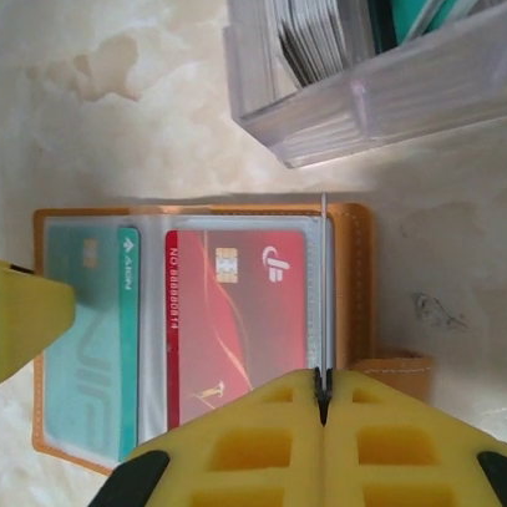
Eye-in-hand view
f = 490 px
Prompt: With a barrier placed midway between the red card at <236, 319> and the thin grey card at <323, 283>, which side of it in the image, right or left, would the arm reach to grab the red card at <236, 319>?
(a) right
(b) left
Response: b

Prompt: Dragging the mouse pointer from the thin grey card at <323, 283> to the red card at <236, 319> in this image, which way would it move, left or right?
(a) right
(b) left
Response: b

